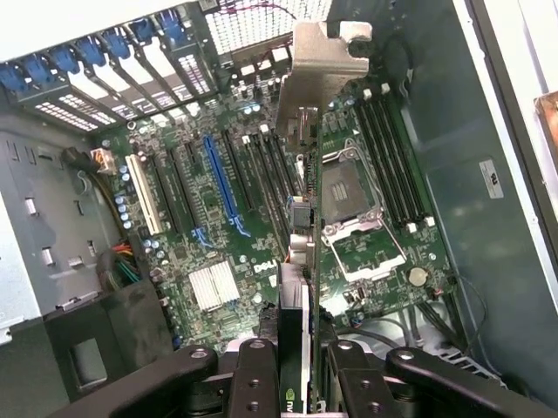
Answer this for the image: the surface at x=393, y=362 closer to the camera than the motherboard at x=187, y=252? Yes.
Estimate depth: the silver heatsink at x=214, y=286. The silver heatsink at x=214, y=286 sits about 36.1 centimetres away.
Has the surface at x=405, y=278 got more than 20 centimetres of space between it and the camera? Yes.
